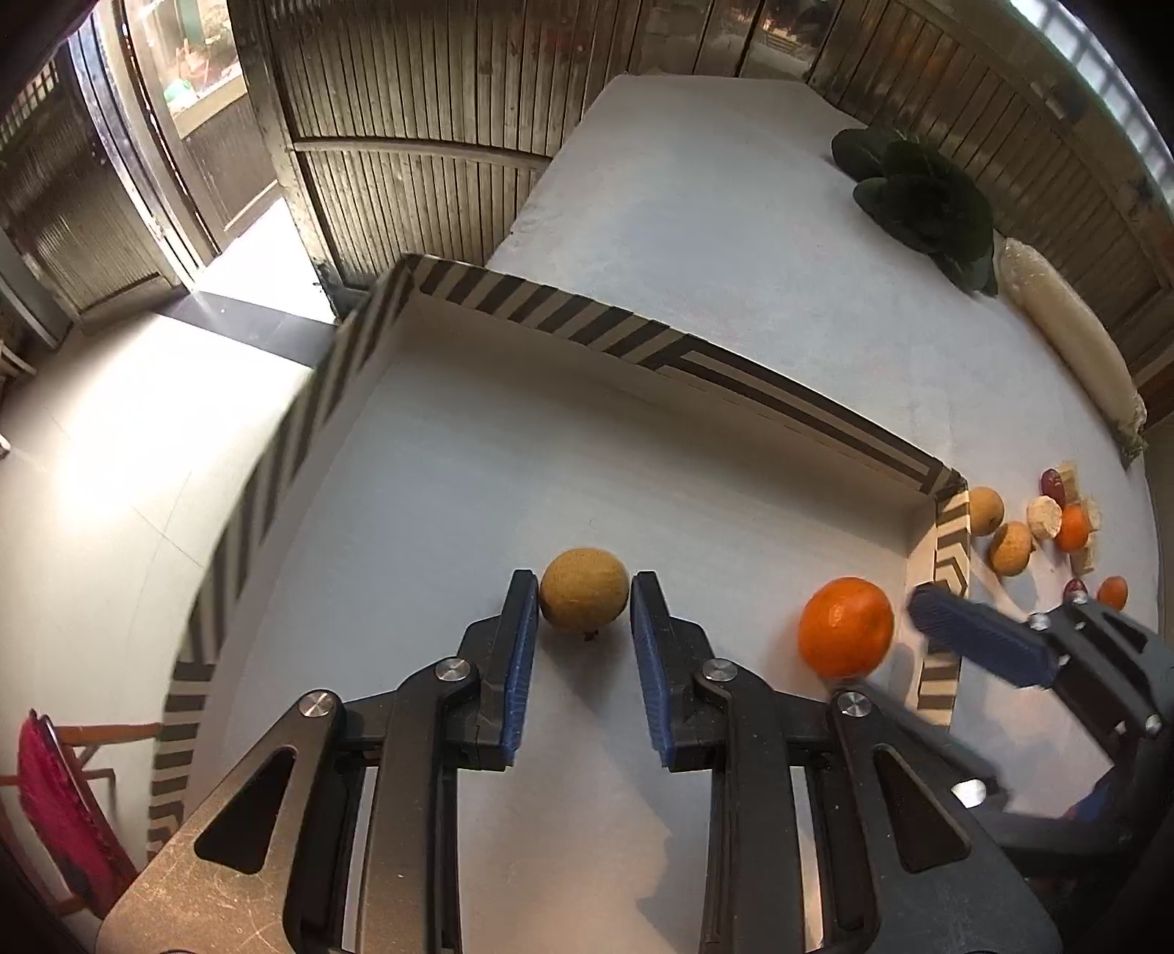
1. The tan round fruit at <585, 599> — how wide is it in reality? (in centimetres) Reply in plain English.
It measures about 2.4 cm.
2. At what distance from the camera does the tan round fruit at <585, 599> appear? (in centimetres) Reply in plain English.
11.2 cm.
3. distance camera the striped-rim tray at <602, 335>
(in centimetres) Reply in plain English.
Its depth is about 14.0 cm.
